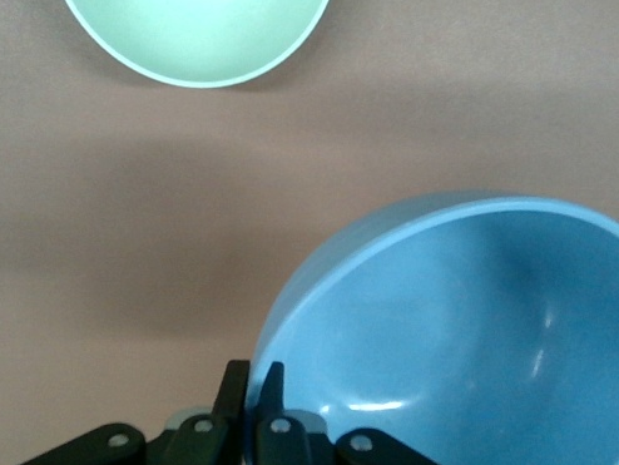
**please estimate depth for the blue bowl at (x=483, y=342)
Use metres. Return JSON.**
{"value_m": 0.192}

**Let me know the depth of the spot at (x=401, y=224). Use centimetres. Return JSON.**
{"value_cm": 12.2}

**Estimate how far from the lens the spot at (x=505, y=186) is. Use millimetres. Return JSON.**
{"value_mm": 347}

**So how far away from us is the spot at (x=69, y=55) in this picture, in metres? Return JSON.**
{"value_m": 0.271}

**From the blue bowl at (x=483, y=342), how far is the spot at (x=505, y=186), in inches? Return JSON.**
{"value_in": 7.4}

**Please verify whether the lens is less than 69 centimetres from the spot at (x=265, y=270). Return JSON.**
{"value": true}

